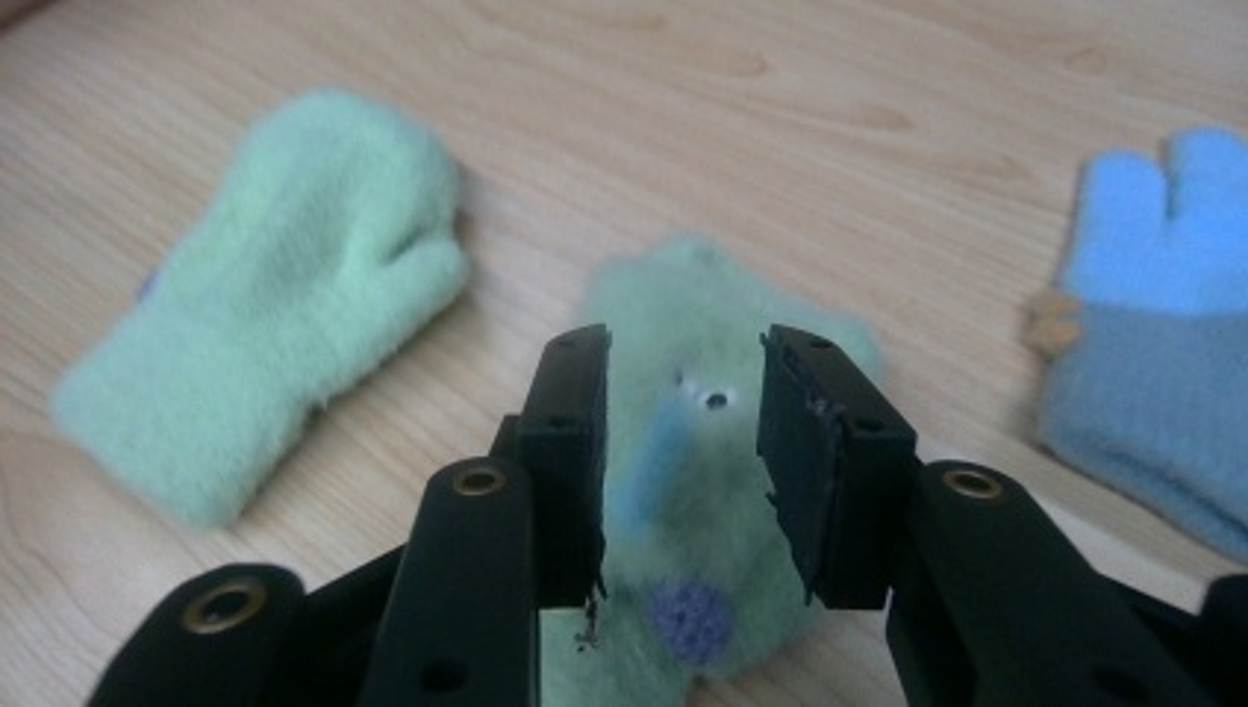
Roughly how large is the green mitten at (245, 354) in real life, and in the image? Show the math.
Actual size ≈ 10.8 cm
Opposite edges: (141, 493), (416, 128)
Size in pixels = √((416 − 141)² + (493 − 128)²) = 457 px
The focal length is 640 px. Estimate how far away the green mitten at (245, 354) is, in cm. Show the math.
Distance from the camera = focal length × actual size ÷ size in pixels = 640 × 10.8 ÷ 457 = 15.1 cm
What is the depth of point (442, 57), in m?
0.223
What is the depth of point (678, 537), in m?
0.104
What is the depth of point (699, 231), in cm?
18.4
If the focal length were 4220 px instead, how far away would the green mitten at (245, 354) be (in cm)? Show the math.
Distance from the camera = focal length × actual size ÷ size in pixels = 4220 × 10.8 ÷ 457 = 99.7 cm
